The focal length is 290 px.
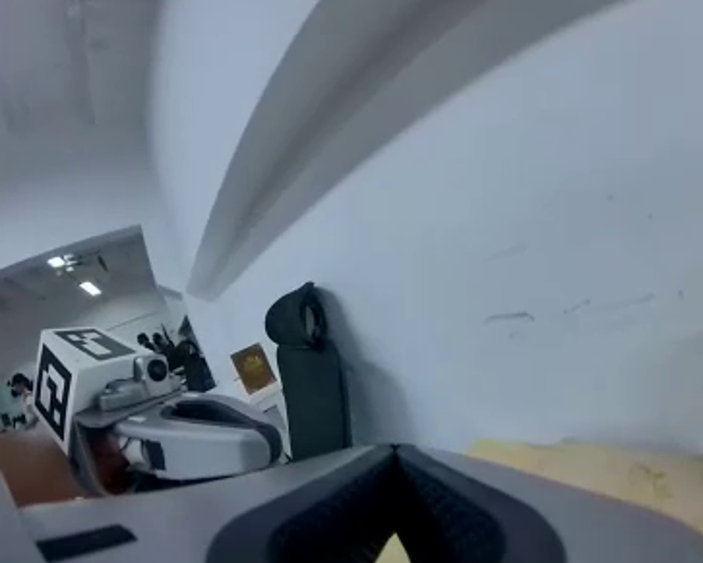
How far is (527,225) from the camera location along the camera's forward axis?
36.2cm

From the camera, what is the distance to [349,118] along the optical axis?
22.96 inches

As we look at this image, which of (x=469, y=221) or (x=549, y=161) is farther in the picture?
(x=469, y=221)

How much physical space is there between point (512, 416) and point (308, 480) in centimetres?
51.7

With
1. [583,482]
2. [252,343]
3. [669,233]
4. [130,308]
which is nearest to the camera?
[669,233]

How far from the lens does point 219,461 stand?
16.0cm

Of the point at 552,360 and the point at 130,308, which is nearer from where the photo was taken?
the point at 552,360

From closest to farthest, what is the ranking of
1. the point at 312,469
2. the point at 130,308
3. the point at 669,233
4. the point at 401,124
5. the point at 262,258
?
the point at 312,469 → the point at 669,233 → the point at 401,124 → the point at 262,258 → the point at 130,308

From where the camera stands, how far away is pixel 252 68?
50.3cm

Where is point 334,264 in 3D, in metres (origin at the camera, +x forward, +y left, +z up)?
(0.775, 0.046, 0.046)

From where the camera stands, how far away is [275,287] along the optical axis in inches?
44.54

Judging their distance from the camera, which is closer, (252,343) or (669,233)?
(669,233)

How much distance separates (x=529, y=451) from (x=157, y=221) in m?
2.833

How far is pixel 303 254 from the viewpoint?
2.934 feet

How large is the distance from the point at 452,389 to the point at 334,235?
461 mm

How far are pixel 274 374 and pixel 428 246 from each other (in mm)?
1279

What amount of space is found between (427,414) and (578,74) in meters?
0.706

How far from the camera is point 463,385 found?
0.529 meters

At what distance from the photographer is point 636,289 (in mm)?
260

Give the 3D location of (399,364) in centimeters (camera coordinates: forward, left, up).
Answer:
(67.2, -11.3, -19.9)

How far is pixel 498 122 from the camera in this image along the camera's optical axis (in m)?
0.354

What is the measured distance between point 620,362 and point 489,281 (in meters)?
0.234

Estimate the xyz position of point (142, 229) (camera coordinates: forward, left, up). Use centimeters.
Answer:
(229.8, 178.3, 45.9)
